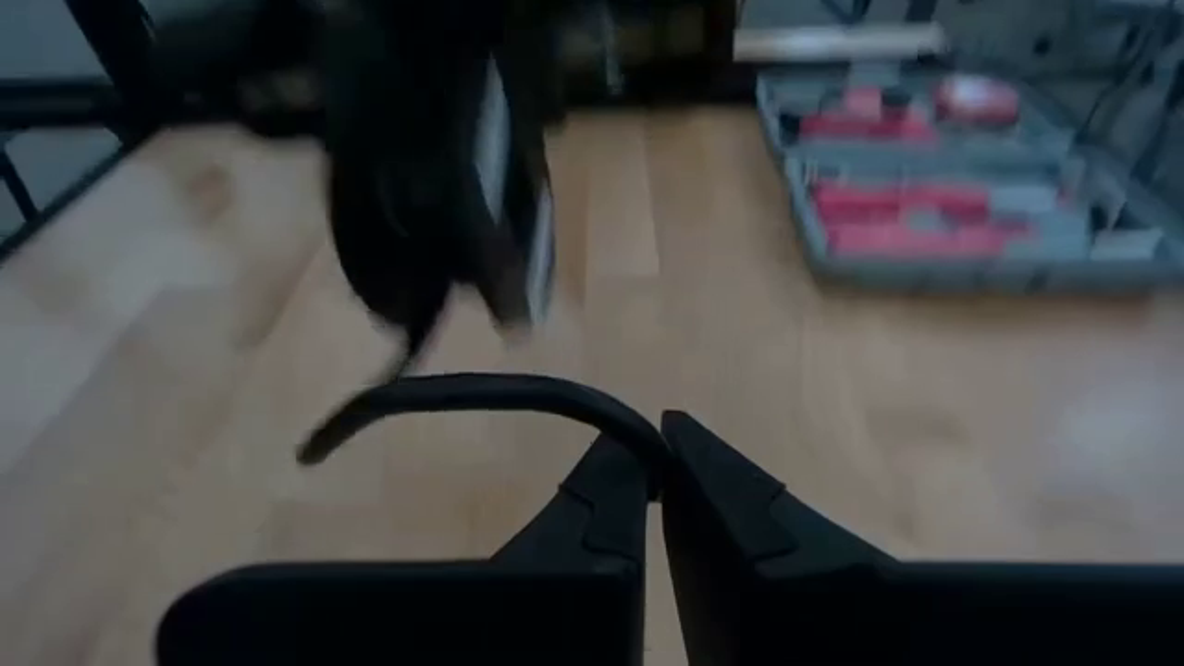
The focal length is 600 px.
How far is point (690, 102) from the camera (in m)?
0.513
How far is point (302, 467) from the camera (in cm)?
26.2
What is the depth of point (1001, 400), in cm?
27.9
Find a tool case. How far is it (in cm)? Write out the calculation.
Location: (955, 197)
Opposite edges: (785, 177), (1131, 177)
Size in pixels = 1131 - 785 = 346 px
Actual size ~ 21.2 cm
Distance from the camera = focal length * actual size / size in pixels = 600 * 21.2 / 346 = 36.8 cm
